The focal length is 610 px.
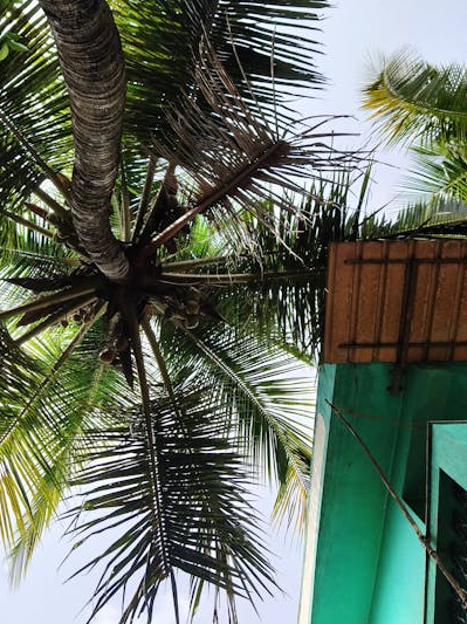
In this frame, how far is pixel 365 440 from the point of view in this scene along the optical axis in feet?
12.9

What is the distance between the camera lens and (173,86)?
3.90 metres

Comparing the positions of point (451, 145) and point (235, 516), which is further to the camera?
point (451, 145)

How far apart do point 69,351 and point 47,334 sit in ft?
6.89

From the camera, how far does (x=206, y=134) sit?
2.99m

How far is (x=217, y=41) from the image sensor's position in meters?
3.78

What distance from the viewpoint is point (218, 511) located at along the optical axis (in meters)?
4.02

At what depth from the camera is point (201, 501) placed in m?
4.09

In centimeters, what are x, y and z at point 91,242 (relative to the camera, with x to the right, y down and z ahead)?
(-78, -38, 338)

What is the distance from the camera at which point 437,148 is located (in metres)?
7.04

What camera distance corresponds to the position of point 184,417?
4507 millimetres

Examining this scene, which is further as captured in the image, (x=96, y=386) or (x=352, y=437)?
(x=96, y=386)

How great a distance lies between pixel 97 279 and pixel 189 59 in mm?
1689

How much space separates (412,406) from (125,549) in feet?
6.43

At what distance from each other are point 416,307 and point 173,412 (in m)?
1.91

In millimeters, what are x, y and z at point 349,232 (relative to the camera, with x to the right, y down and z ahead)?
(821, -565, 4346)

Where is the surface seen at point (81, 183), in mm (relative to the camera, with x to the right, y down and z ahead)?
(-657, -556, 2623)

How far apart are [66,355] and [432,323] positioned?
2829 millimetres

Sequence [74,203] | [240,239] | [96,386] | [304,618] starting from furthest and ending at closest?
1. [96,386]
2. [304,618]
3. [240,239]
4. [74,203]

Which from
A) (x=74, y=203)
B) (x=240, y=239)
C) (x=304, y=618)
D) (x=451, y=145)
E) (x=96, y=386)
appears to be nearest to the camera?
(x=74, y=203)

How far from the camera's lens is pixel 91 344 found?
240 inches

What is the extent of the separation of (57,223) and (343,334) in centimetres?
205
